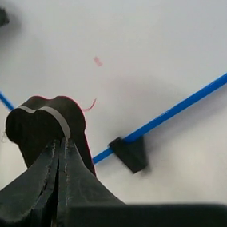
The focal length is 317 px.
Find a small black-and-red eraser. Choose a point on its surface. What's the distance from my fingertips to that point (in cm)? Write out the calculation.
Where the fingertips would meet: at (62, 145), depth ~ 14.9 cm
Small black-and-red eraser: at (44, 120), depth ~ 14.7 cm
Forward = object depth - fingertip depth = 14.7 - 14.9 = -0.2 cm
Right of the fingertips ~ -0.8 cm
Down from the fingertips ~ -1.2 cm
Straight-line distance = sqrt(forward**2 + right**2 + down**2) = sqrt((-0.2)**2 + (-0.8)**2 + (-1.2)**2) = 1.5 cm
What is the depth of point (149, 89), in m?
0.239
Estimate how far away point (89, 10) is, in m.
0.228
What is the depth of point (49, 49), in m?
0.248
